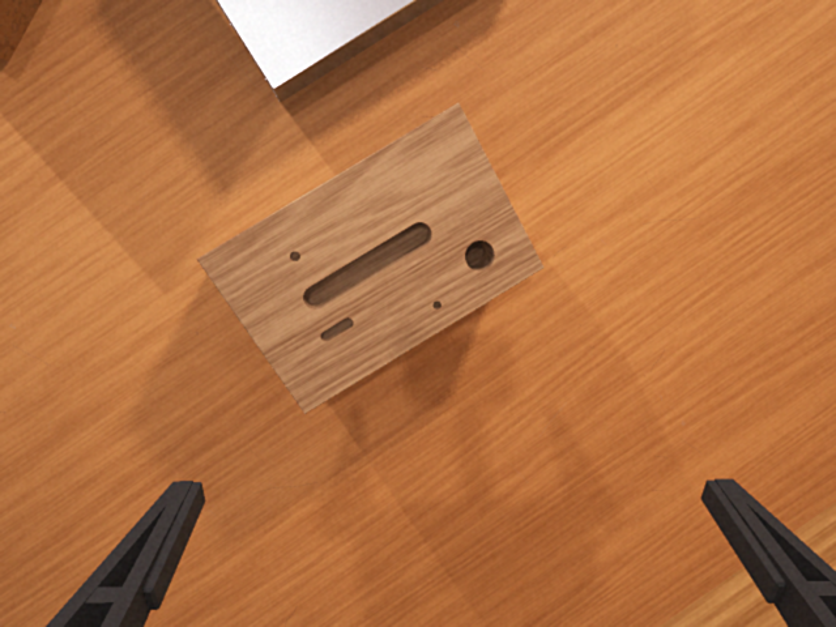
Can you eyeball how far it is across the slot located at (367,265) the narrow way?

approx. 1.2 centimeters

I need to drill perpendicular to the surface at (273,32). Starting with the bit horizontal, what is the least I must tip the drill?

approx. 90°

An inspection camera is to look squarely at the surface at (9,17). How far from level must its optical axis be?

approx. 0°

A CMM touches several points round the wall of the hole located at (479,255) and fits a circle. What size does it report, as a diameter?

approx. 1.5 centimeters

